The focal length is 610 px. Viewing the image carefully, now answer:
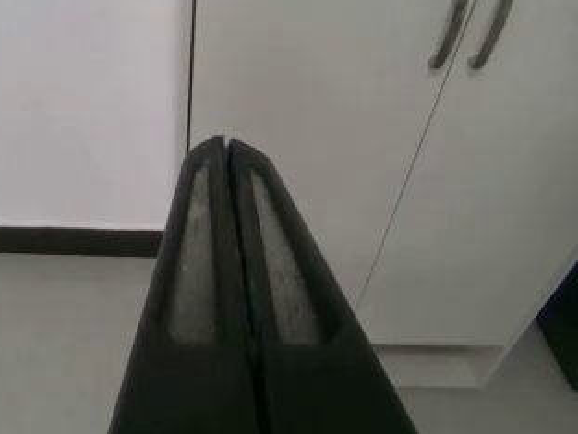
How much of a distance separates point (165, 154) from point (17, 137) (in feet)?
0.73

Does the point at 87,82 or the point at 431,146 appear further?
the point at 87,82

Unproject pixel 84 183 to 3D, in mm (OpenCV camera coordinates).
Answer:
(-327, -53, 929)

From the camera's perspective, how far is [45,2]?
2.323 feet

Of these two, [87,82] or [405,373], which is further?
[405,373]

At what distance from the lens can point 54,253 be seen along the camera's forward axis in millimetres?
1014

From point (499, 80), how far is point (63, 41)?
1.701ft

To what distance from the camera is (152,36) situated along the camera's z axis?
30.01 inches

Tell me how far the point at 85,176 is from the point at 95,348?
0.27 meters

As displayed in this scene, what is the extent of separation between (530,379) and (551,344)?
0.07m

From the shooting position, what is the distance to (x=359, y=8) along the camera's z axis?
0.50m

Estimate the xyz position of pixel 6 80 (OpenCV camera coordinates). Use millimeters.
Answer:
(-388, -188, 777)

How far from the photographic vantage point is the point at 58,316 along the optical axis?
946mm

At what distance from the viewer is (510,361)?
1066 millimetres

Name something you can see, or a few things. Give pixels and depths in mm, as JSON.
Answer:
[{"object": "cabinet", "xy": [327, 122], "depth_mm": 580}]

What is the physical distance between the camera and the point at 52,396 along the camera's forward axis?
2.844ft

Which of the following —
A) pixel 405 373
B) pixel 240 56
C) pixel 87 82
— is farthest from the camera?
pixel 405 373

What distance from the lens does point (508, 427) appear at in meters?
1.00
